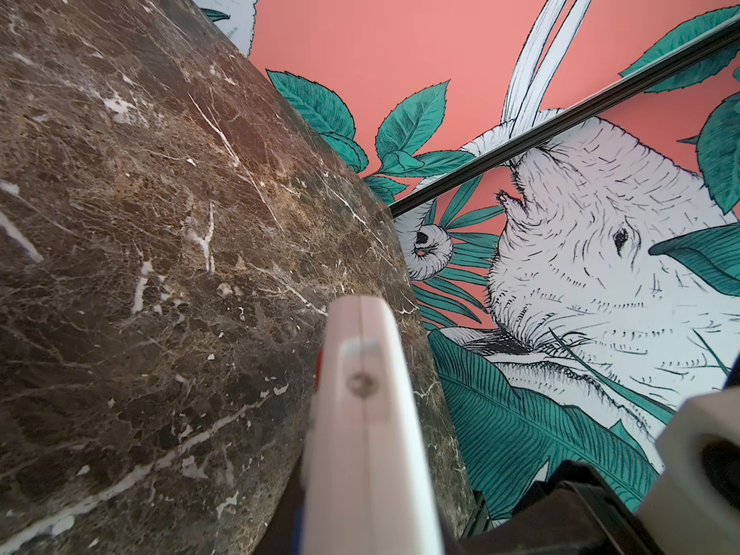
How far away from the viewer does the surface at 644,280 sit in mm? Number only. Answer: 692
How much distance separates the camera from the surface at 463,314 in mm? Number only. Answer: 850
Which of the surface at 454,40 and the surface at 251,501 is the camera farther from? Answer: surface at 454,40
For this image, determine the depth of the surface at 546,79. Answer in mm. Number only. Answer: 718
Depth to the surface at 460,249, please. Answer in mm. Number only. Answer: 892
